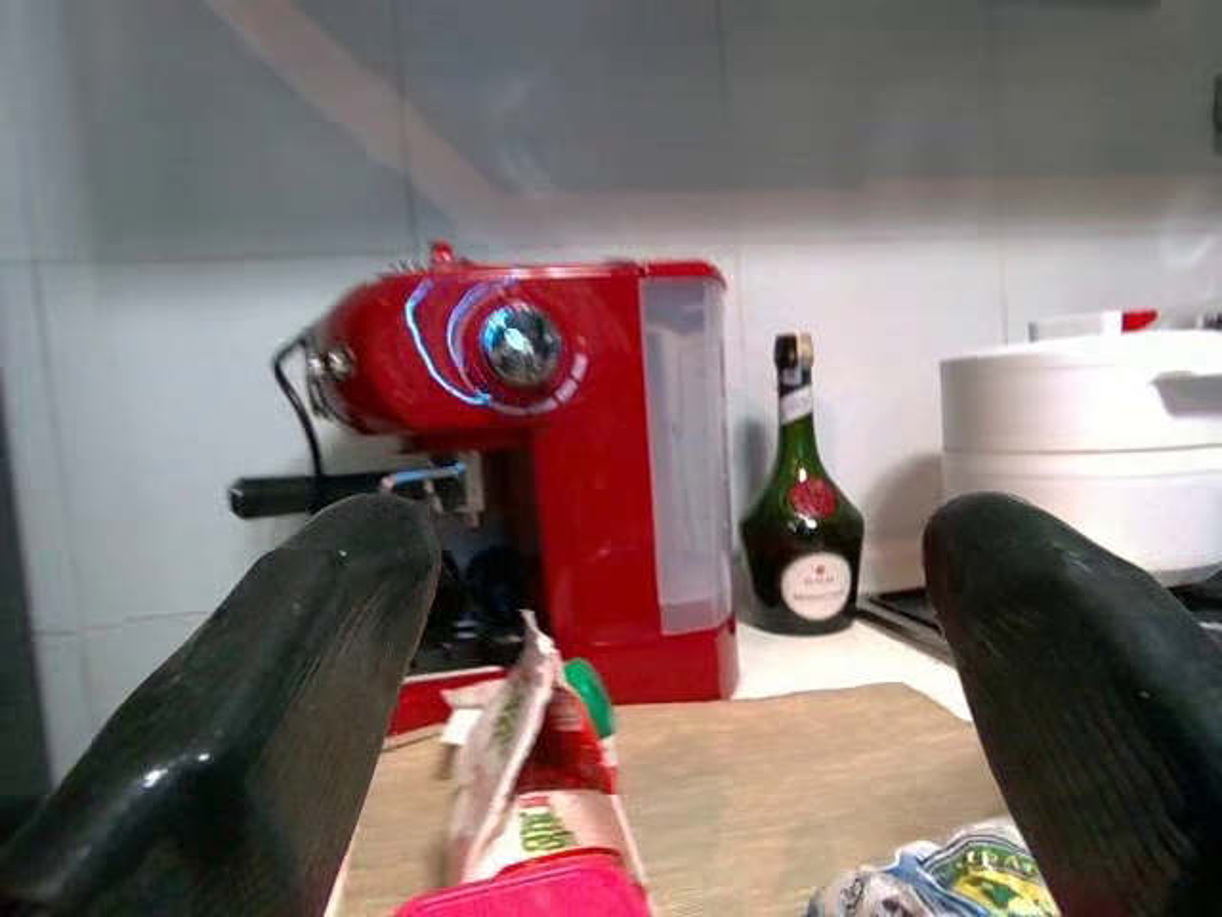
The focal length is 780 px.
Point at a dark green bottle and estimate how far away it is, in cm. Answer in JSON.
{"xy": [797, 516], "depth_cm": 59.1}
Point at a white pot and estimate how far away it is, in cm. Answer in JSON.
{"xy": [1087, 447], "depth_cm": 49.3}
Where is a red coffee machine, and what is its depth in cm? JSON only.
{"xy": [552, 476], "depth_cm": 44.0}
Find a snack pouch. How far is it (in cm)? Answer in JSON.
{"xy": [524, 738], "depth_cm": 23.5}
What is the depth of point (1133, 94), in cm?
83.2
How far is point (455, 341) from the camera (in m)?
0.422
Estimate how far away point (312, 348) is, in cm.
45.5
